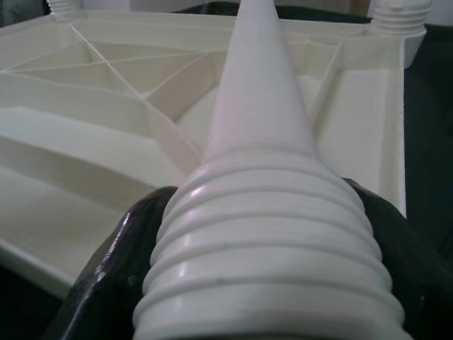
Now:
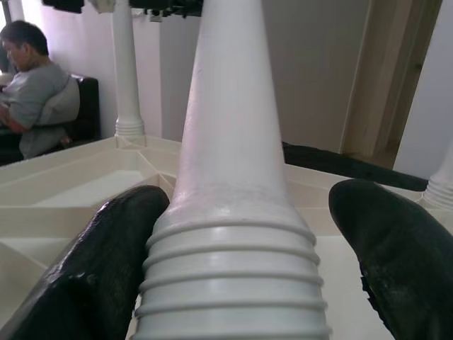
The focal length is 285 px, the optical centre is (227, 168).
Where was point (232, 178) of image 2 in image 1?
moved
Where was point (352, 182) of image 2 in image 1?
on the gripper
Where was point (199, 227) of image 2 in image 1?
moved
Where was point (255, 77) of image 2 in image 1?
moved
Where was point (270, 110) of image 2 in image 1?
moved
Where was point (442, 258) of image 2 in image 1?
on the gripper
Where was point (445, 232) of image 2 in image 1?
on the gripper
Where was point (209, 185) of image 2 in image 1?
moved
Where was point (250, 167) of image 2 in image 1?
moved
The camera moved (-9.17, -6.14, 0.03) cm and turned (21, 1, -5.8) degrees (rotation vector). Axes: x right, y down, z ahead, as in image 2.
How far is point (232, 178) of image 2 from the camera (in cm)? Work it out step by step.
In image 1: it moved, so can't triangulate
Depth ≈ 7.1 cm
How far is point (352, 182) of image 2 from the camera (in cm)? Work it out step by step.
In image 1: it moves with the camera, so can't triangulate
Depth ≈ 9.1 cm
